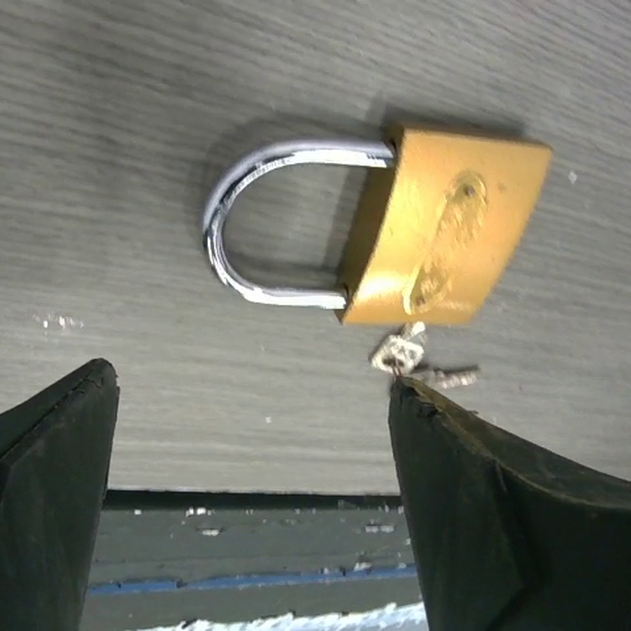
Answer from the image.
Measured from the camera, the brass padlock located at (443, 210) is 165 mm away.
